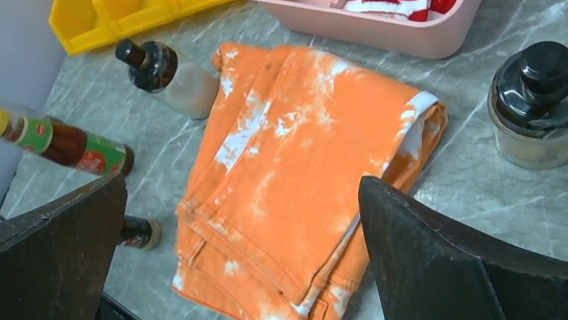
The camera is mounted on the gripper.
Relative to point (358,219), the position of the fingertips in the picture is higher.
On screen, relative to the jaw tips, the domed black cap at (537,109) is higher.
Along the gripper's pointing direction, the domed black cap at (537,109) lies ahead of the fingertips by 0.091 m.
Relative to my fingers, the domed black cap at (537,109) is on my right.
